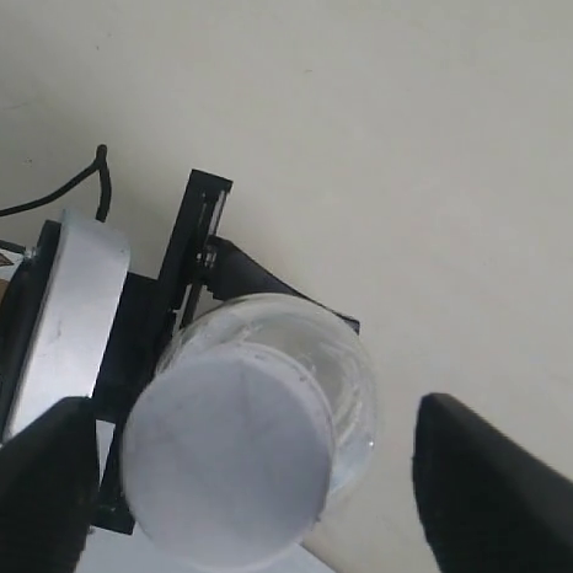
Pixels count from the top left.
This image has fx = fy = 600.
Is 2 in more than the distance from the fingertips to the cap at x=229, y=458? yes
